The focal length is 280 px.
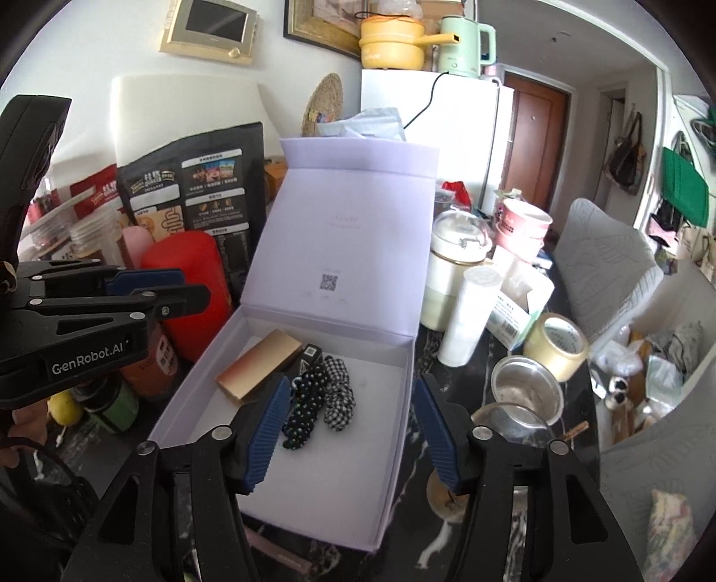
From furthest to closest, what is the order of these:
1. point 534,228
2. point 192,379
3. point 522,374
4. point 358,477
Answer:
point 534,228, point 522,374, point 192,379, point 358,477

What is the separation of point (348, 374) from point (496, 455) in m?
0.271

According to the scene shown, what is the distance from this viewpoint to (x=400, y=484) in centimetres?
22.5

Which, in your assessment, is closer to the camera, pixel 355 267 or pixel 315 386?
pixel 315 386

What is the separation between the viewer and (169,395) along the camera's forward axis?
282 mm

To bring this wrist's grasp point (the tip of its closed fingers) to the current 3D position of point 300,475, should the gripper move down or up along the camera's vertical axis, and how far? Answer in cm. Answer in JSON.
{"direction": "down", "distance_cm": 12.8}

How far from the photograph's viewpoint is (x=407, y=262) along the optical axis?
1.047 feet

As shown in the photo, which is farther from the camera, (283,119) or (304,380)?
(283,119)

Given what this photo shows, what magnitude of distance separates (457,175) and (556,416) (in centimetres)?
80.4

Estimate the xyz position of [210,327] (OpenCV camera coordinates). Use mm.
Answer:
(-172, 27, 304)

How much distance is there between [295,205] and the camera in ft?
1.186

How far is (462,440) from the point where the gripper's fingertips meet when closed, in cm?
6.7

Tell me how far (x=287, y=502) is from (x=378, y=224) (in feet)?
1.074

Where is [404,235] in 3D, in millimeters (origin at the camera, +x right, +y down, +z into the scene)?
(64, -87, 328)

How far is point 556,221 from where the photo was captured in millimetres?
2603

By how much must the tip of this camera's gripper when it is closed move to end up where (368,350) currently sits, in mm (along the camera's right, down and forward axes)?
(18, 17, 199)

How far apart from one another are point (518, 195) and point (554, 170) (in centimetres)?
324.6

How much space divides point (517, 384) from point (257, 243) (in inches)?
15.24

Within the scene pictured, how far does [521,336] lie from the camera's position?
0.346 m

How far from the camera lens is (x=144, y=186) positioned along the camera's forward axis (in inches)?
11.07

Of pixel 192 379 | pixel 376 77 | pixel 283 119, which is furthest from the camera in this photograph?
pixel 376 77

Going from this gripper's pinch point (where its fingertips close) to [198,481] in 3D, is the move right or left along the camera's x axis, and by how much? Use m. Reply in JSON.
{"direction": "left", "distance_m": 0.040}

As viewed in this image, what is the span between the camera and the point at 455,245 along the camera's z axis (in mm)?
302

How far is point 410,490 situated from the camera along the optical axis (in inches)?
8.67

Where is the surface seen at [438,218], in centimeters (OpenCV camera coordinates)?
(11.1, -11.1, 32.9)

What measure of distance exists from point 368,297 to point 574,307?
20.16 inches

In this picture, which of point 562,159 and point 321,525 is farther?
point 562,159
